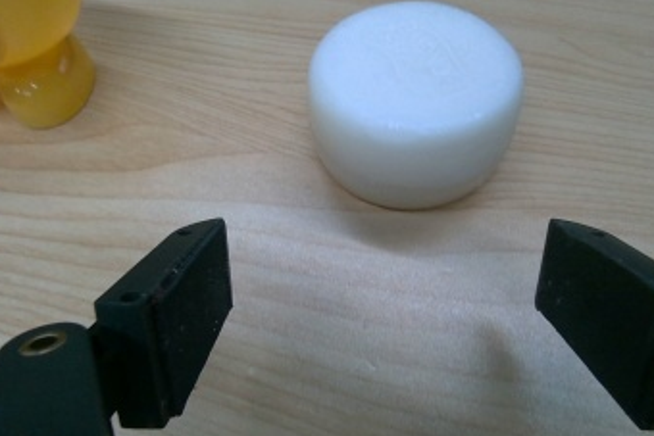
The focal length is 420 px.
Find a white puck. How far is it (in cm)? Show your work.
Pixel: (414, 100)
Edge pixels: (310, 105), (520, 105)
Apparent size = 520 - 310 = 210 px
True size ≈ 5.9 cm
Depth = focal length * true size / apparent size = 420 * 5.9 / 210 = 11.8 cm
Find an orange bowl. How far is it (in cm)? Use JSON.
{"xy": [10, 50], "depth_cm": 13.6}
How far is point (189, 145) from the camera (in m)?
0.157
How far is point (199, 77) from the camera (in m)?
0.176
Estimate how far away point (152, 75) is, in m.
0.178
